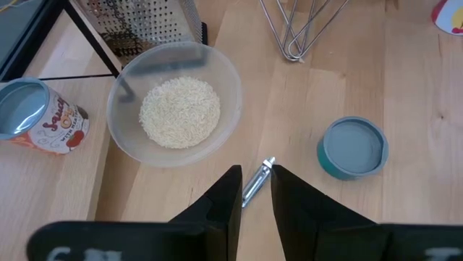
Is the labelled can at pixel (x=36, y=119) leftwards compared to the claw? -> Yes
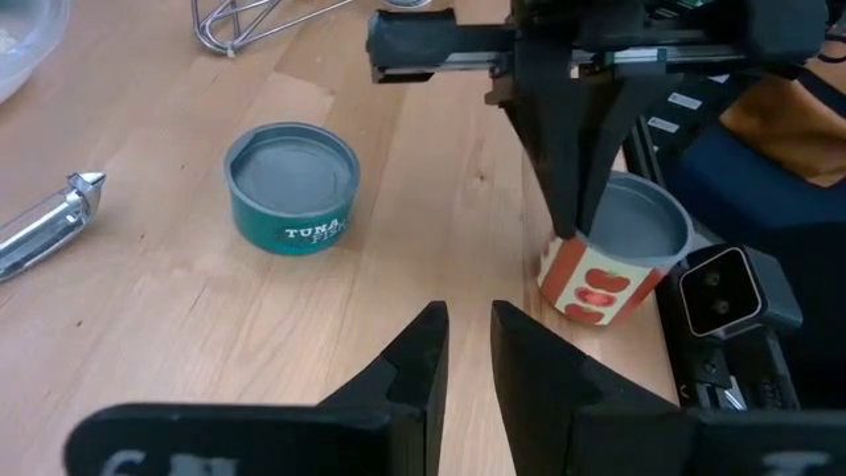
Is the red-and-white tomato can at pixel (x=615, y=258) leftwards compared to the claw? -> No
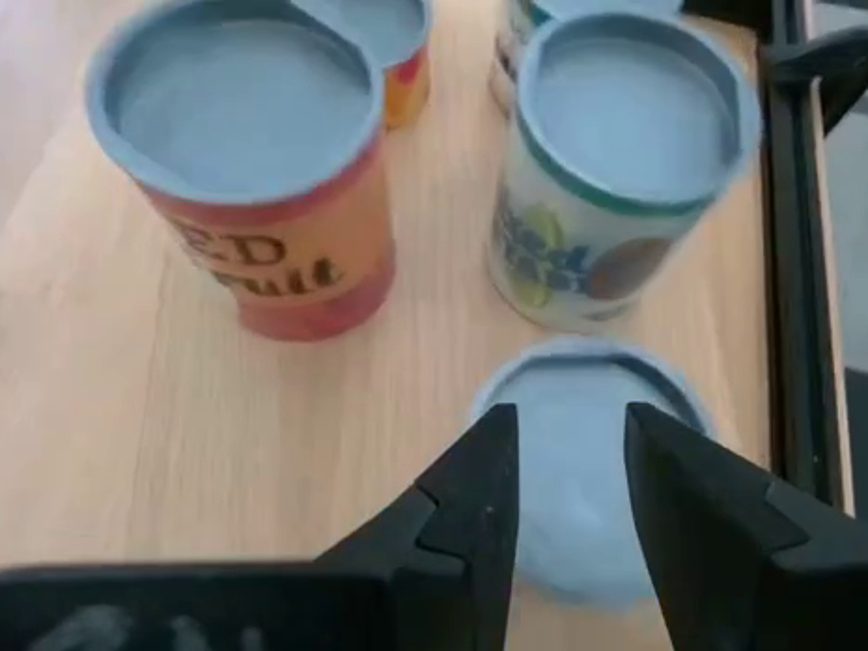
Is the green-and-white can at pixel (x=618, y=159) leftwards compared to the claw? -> No
